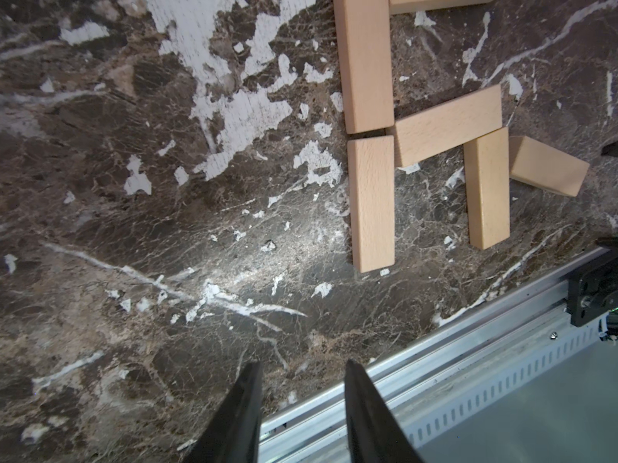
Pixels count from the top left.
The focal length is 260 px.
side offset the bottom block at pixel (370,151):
43 mm to the right
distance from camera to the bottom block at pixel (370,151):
171 mm
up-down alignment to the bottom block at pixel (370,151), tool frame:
55 mm up
